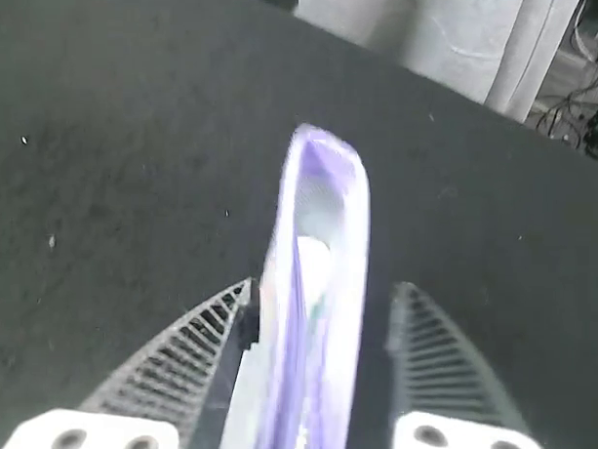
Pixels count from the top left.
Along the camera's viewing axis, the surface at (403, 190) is 39.9 centimetres out.
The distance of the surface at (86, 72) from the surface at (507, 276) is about 44.6 centimetres.
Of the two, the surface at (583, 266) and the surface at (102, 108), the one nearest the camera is the surface at (583, 266).
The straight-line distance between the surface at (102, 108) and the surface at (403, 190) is 30.2 centimetres.
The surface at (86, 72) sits 44.7 centimetres from the camera.
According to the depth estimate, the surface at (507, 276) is 36.9 centimetres from the camera.
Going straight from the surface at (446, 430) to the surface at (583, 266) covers 36.1 centimetres.
